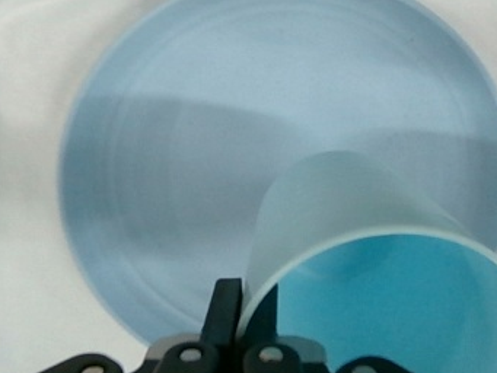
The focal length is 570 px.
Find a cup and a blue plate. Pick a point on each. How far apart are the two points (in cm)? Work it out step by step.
Cup: at (381, 276), depth ≈ 23.2 cm
Blue plate: at (264, 70), depth ≈ 24.3 cm
Gap across the image ≈ 9.8 cm
Depth gap = 24.3 − 23.2 = 1.1 cm
Distance = √(gap across the image² + depth gap²) = √(9.8² + 1.1²) = 9.9 cm
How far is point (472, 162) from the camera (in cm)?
25.5
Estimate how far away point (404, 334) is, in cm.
19.9
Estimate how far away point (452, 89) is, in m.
0.24
